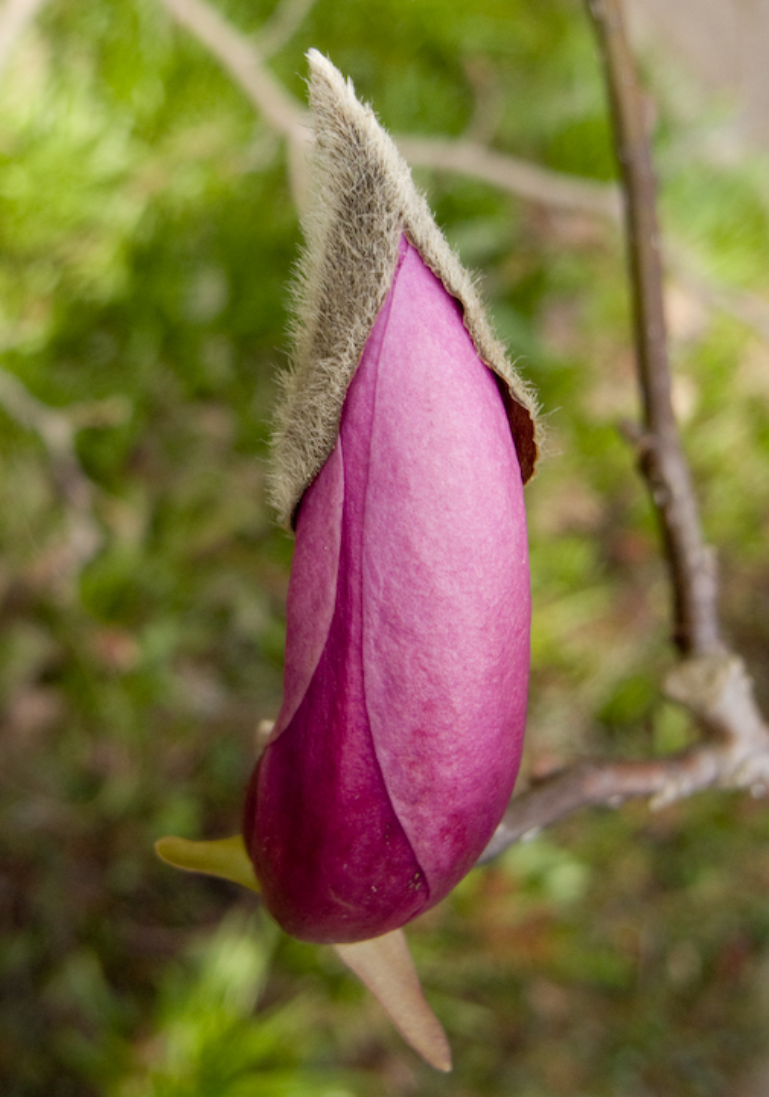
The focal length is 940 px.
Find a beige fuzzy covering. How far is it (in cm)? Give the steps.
Location: (363, 284)
Endpoints: (290, 521), (322, 55)
Span in the image = sqrt((322 - 290)**2 + (521 - 55)**2) = 467 px
Actual span ~ 3.5 cm
Depth = focal length * actual span / span in the image = 940 * 3.5 / 467 = 7.0 cm
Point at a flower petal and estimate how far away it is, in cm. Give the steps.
Location: (445, 584)
Endpoints: (408, 246), (454, 881)
Span in the image = sqrt((454 - 408)**2 + (881 - 246)**2) = 637 px
Actual span ~ 5.0 cm
Depth = focal length * actual span / span in the image = 940 * 5.0 / 637 = 7.4 cm
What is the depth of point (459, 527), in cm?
7.2
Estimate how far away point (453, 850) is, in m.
0.081
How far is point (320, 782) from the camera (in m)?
0.078
